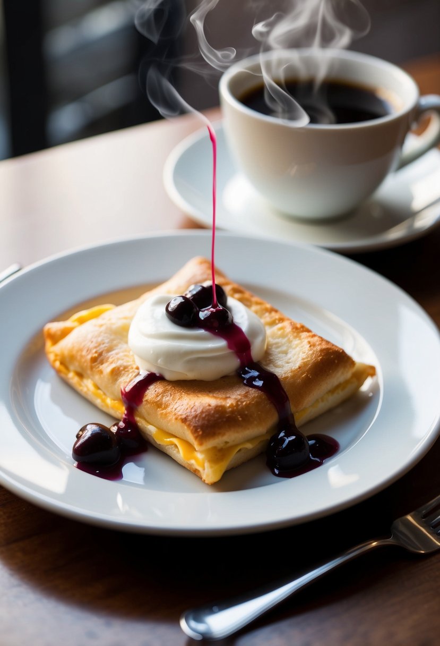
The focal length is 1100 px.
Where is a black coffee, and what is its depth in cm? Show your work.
Pixel: (322, 101)
Edges: (241, 98), (391, 105)
Apparent size = √((391 - 241)² + (105 - 98)²) = 150 px
Real size ≈ 8.5 cm
Depth = focal length · real size / apparent size = 1100 · 8.5 / 150 = 62.3 cm
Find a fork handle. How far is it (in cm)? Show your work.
Pixel: (259, 598)
Edges: (186, 634), (391, 538)
Apparent size = √((391 - 186)² + (634 - 538)²) = 226 px
Real size ≈ 7.9 cm
Depth = focal length · real size / apparent size = 1100 · 7.9 / 226 = 38.5 cm
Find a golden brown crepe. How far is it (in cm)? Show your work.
Pixel: (204, 404)
Edges: (49, 360), (351, 394)
Apparent size = √((351 - 49)² + (394 - 360)²) = 304 px
Real size ≈ 13.0 cm
Depth = focal length · real size / apparent size = 1100 · 13.0 / 304 = 47.0 cm
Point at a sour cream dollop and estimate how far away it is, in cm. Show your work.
Pixel: (189, 343)
Edges: (128, 340), (265, 346)
Apparent size = √((265 - 128)² + (346 - 340)²) = 137 px
Real size ≈ 5.8 cm
Depth = focal length · real size / apparent size = 1100 · 5.8 / 137 = 46.6 cm
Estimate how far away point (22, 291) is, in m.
0.516
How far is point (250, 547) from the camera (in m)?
0.412
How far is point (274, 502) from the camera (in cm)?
41.0
